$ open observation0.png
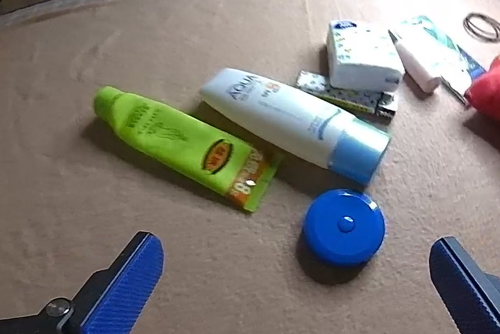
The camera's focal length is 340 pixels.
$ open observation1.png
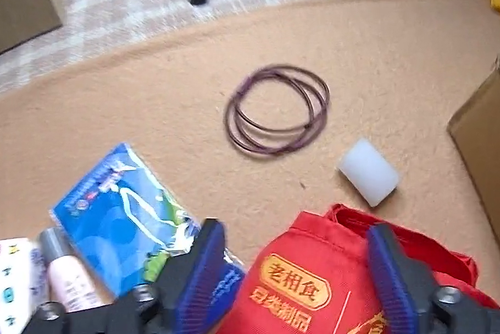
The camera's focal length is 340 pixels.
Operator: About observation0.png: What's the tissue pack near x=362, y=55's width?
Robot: Around 2.2 inches
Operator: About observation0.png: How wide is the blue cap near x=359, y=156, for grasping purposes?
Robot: Around 1.2 inches
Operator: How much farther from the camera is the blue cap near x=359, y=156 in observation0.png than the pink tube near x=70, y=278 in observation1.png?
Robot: 3.6 inches
